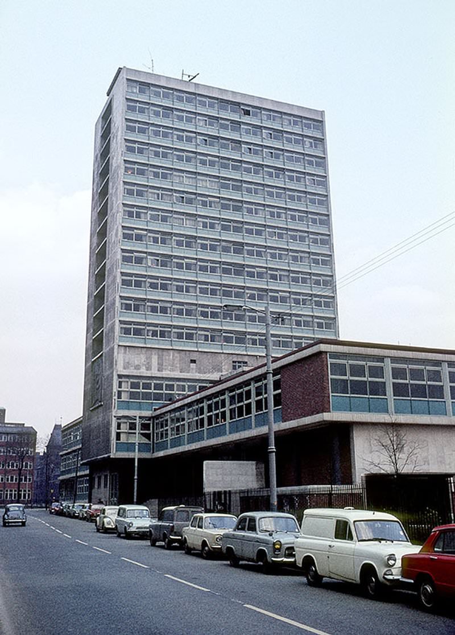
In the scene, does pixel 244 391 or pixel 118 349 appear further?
pixel 118 349

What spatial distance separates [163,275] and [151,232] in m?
4.84

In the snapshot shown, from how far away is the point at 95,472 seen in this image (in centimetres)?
7625

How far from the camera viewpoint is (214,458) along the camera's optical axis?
176 ft

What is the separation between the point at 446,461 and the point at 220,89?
57831mm

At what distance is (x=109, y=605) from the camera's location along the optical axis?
12148 millimetres

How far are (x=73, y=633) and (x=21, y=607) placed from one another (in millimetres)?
3018

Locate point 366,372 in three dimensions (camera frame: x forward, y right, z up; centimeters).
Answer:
(3447, 718, -286)

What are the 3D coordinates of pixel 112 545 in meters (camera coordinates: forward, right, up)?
(28.42, -4.91, -9.73)

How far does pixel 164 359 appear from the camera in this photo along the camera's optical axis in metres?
67.1

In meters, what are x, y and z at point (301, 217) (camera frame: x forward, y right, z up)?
(77.75, 8.65, 11.63)

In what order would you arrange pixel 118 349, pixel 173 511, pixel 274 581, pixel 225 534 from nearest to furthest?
pixel 274 581 → pixel 225 534 → pixel 173 511 → pixel 118 349

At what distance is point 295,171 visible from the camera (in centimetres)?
7944

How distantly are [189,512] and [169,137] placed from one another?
55317mm

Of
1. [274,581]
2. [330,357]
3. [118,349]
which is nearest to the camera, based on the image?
[274,581]

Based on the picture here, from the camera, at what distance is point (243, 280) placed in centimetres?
7256

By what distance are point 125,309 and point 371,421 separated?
38363 mm

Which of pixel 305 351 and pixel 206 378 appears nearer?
pixel 305 351

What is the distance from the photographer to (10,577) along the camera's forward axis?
1717 cm

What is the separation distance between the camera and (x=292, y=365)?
36.6 m

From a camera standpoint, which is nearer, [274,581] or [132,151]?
[274,581]

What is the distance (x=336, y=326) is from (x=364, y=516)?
61.5 m

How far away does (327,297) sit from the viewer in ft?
252
